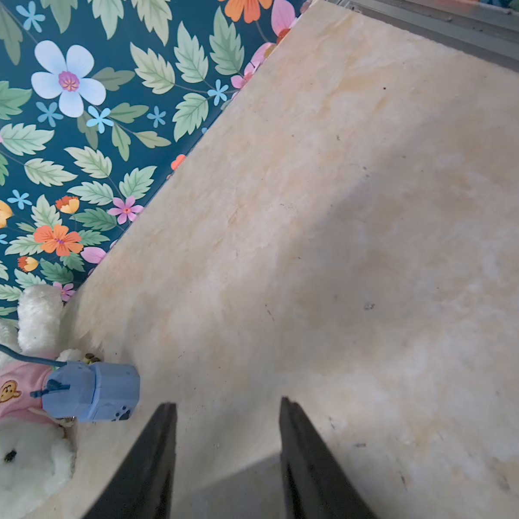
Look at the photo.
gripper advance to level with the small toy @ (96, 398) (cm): 16.0
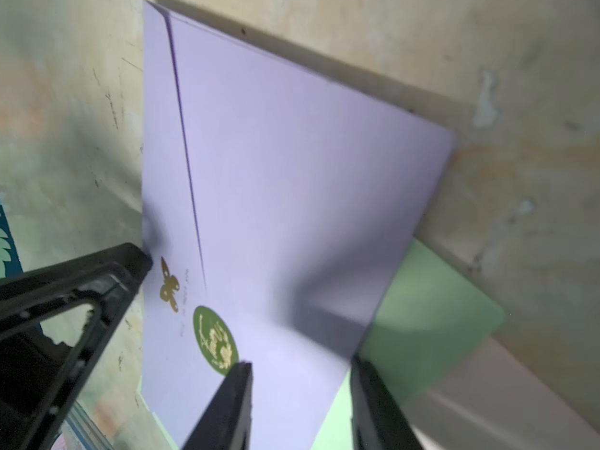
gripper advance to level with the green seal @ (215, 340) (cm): 3.7
